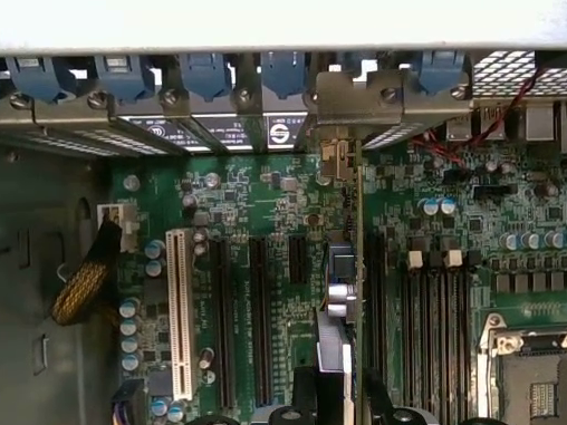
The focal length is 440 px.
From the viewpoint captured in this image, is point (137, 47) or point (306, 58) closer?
point (137, 47)

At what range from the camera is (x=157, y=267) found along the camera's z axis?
227mm

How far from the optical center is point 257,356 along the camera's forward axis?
0.234 m

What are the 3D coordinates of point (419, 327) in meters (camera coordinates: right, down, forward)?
(0.074, 0.063, 0.236)

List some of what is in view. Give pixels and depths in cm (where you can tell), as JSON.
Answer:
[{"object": "green motherboard", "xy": [482, 216], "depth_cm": 23.6}, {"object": "gpu", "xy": [348, 306]}, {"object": "square silver CPU socket", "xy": [543, 378], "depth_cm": 23.7}]

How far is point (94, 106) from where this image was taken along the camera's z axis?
0.398 ft

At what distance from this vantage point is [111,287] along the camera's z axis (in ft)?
0.752

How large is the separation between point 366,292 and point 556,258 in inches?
4.29

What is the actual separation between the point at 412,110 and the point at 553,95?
12.1 cm

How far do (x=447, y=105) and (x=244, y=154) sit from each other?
13.0cm

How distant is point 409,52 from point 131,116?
78 millimetres

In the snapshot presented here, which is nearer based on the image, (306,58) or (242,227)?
(306,58)

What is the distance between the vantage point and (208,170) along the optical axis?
0.765 feet

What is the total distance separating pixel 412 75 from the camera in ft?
0.390

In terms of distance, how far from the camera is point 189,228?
233mm

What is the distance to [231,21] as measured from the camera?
0.262 feet

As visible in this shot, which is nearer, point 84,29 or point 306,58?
point 84,29

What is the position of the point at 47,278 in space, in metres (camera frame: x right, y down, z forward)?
(-0.095, 0.027, 0.180)
